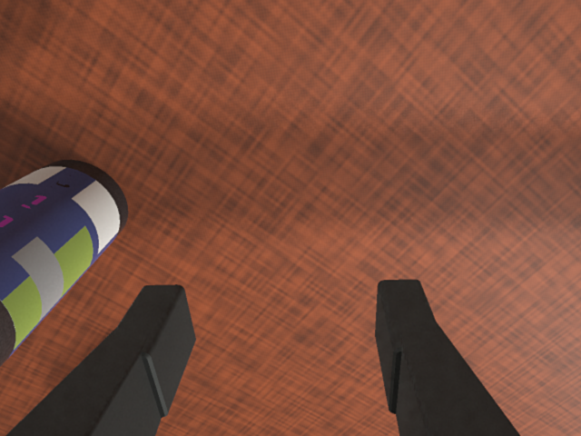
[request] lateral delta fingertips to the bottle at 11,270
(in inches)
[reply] Approximately 5.0 in left.
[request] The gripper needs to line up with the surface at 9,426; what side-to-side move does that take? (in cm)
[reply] It comes to 29.1 cm left.
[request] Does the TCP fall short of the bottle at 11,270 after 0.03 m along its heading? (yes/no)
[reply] Yes.
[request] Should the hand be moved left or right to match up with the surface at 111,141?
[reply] I'd say left.
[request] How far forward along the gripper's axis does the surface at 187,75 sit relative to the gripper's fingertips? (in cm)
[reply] Looks like 18.3 cm.
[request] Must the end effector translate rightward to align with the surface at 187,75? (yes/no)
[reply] No.
